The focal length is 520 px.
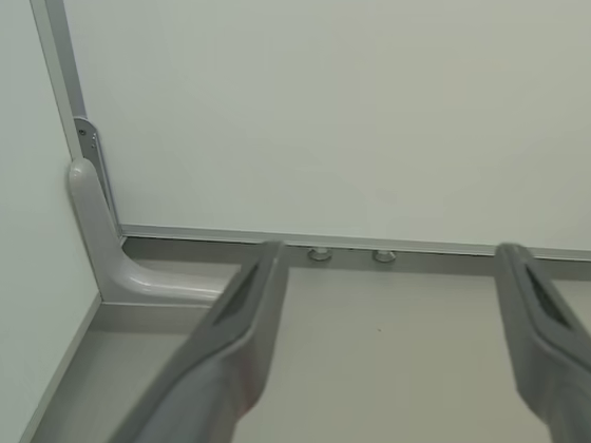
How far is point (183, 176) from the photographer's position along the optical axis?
708 mm

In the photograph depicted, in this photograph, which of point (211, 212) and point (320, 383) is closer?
point (320, 383)

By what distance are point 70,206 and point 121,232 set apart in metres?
0.202

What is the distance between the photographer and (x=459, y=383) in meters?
0.639

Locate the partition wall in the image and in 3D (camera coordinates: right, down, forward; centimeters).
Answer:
[385,78], at (11.0, -17.3, 60.9)

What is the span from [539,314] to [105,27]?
2.036ft

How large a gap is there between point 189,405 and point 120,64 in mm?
616

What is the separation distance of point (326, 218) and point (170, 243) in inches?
10.72

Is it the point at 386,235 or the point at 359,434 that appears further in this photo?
the point at 386,235

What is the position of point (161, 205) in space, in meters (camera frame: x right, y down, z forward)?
(-0.177, -0.023, 0.737)

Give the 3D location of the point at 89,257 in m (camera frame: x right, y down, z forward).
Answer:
(-0.229, 0.041, 0.618)

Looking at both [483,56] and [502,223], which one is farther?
[502,223]

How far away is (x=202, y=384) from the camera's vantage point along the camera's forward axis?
77mm

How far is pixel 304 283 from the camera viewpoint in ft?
2.593

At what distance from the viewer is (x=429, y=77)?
1.984ft

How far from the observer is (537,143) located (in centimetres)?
64.2

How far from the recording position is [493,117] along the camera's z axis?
2.056 feet

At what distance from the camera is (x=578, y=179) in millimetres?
669
